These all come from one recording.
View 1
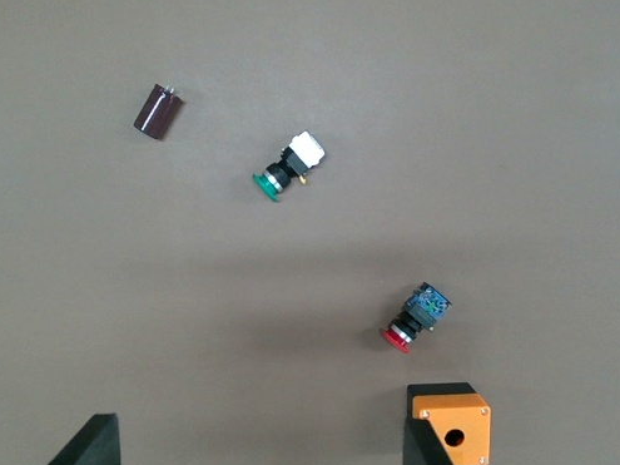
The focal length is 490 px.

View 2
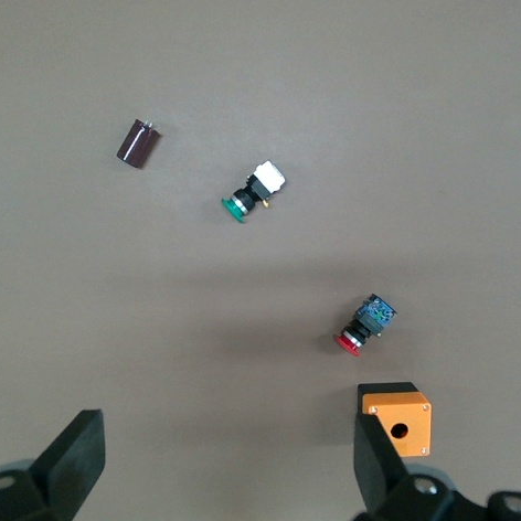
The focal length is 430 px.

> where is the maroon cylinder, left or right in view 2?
left
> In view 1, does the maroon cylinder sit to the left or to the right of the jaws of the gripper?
left
